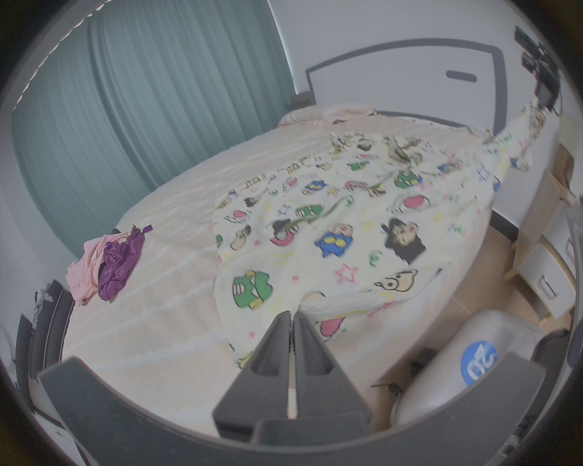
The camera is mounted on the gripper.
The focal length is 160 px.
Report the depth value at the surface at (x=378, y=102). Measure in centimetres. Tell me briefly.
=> The surface at (x=378, y=102) lies at roughly 74.4cm from the camera.
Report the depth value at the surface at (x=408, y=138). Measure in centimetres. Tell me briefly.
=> The surface at (x=408, y=138) lies at roughly 32.7cm from the camera.
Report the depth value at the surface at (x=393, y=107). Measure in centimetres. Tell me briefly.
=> The surface at (x=393, y=107) lies at roughly 68.5cm from the camera.
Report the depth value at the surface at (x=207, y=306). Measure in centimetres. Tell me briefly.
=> The surface at (x=207, y=306) lies at roughly 17.6cm from the camera.
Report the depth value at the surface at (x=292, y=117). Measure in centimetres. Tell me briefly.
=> The surface at (x=292, y=117) lies at roughly 104.8cm from the camera.
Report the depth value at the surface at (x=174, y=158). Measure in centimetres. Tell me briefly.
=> The surface at (x=174, y=158) lies at roughly 120.5cm from the camera.
